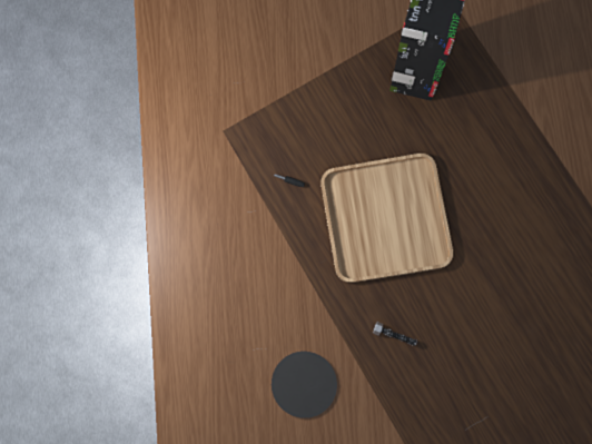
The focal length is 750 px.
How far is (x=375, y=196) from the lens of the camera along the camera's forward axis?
113.2 centimetres

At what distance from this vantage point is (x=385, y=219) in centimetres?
112.5

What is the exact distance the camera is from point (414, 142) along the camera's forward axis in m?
1.148

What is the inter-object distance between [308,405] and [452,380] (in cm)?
20.8

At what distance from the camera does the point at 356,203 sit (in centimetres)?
113.2

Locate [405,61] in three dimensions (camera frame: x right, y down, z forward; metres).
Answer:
(0.150, -0.219, 1.046)

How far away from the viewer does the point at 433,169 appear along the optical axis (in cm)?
112.6

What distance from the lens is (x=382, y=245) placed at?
1118 millimetres

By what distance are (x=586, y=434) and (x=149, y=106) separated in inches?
31.64

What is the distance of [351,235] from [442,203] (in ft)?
0.463

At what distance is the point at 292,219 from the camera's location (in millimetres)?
1135

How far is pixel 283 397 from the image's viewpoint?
1082 mm

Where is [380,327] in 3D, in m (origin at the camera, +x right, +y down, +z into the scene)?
(0.121, 0.152, 1.083)

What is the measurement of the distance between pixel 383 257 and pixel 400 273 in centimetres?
3.5

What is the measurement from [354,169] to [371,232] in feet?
0.323

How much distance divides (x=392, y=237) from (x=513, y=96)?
0.283m

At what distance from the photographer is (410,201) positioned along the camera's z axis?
1.128 metres

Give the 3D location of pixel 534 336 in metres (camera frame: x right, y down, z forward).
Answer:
(0.340, 0.164, 1.086)
